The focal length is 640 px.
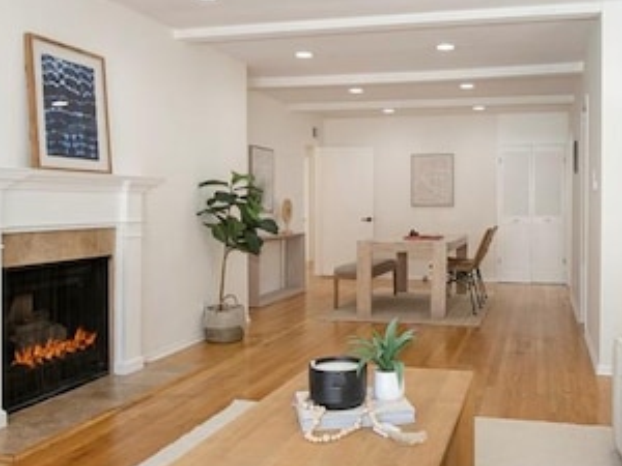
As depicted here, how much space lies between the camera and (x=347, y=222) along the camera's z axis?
930 centimetres

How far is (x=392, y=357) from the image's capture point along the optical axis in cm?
211

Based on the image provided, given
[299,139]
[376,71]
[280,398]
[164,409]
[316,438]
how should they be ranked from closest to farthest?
1. [316,438]
2. [280,398]
3. [164,409]
4. [376,71]
5. [299,139]

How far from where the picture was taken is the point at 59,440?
3254 mm

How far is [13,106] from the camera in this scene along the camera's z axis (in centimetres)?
361

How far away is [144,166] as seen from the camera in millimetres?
4568

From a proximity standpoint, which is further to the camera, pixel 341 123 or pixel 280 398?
pixel 341 123

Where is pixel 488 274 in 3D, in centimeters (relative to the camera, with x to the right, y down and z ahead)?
(247, 57, 860)

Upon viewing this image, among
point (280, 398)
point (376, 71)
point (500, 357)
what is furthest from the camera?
point (376, 71)

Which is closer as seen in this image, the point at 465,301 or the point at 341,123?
the point at 465,301

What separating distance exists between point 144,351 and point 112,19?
2.24 m

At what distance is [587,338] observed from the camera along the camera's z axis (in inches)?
188

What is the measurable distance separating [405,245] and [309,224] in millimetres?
3664

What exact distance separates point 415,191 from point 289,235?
2178mm

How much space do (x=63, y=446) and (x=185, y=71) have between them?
2914mm

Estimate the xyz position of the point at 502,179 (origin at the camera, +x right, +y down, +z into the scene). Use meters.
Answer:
(2.64, -0.74, 8.43)

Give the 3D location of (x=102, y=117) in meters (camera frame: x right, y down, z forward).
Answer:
(-1.29, -0.74, 4.18)

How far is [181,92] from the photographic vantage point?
4.99 metres

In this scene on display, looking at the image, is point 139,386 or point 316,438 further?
point 139,386

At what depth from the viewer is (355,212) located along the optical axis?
924 cm

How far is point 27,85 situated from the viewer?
3673 mm

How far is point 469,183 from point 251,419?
7.13 meters

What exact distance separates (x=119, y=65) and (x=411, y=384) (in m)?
3.04
